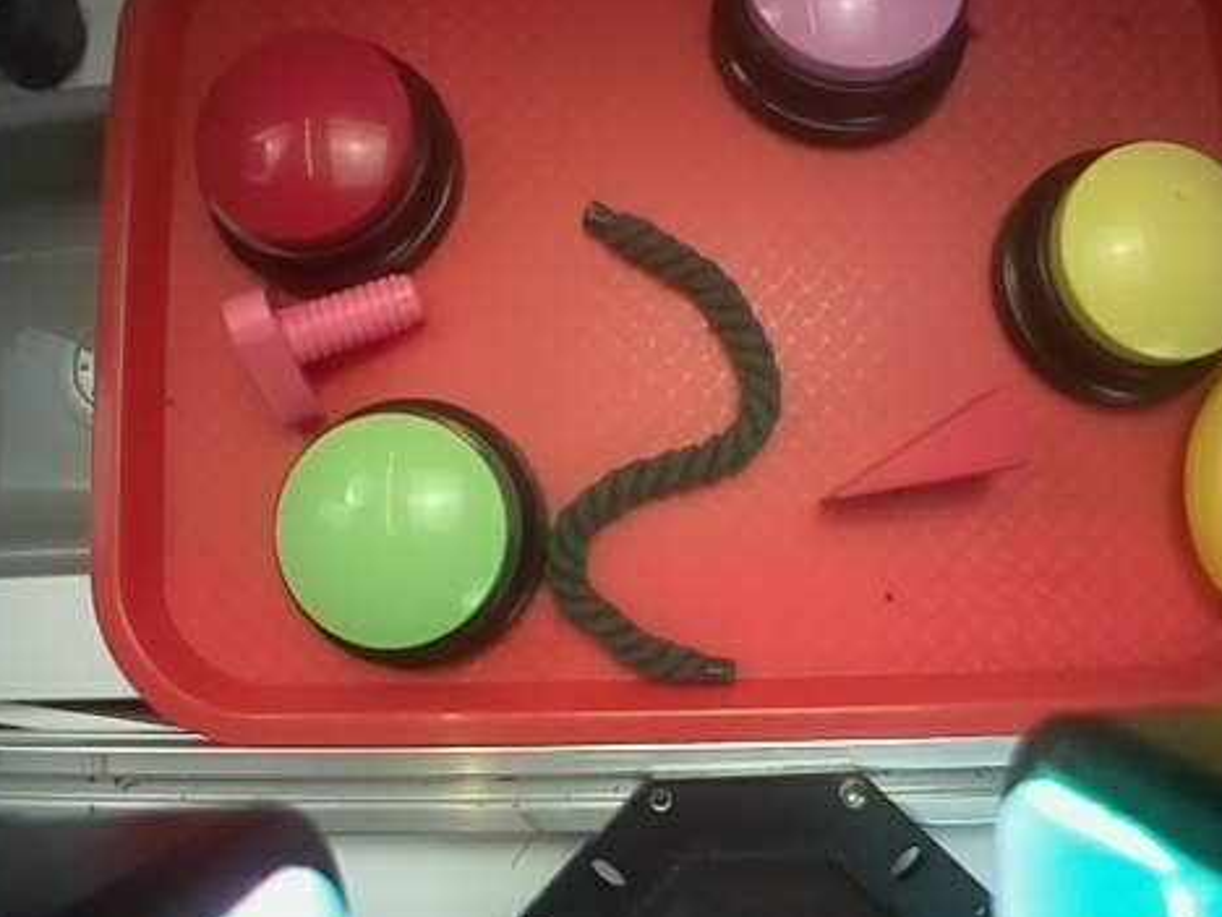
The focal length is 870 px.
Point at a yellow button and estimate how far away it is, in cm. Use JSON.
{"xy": [1158, 241], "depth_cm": 25.5}
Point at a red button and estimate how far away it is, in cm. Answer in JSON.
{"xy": [306, 124], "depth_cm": 26.2}
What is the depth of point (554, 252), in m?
0.293
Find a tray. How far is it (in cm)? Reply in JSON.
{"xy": [1037, 589], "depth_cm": 29.0}
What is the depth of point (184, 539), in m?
0.292
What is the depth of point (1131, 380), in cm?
27.6
